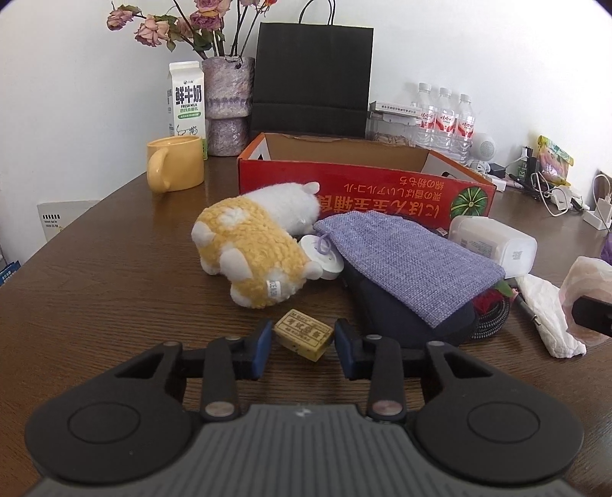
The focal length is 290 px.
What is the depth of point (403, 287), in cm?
17.0
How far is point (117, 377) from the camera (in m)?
0.068
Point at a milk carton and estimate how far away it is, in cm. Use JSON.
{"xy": [186, 103], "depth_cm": 49.9}
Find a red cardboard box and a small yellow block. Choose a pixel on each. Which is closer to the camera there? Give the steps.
Red cardboard box: pixel (367, 191), depth ≈ 30.8 cm
Small yellow block: pixel (304, 333), depth ≈ 15.8 cm
Depths: 15.8 < 30.8
Closer to the camera: small yellow block
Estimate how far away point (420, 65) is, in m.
0.579
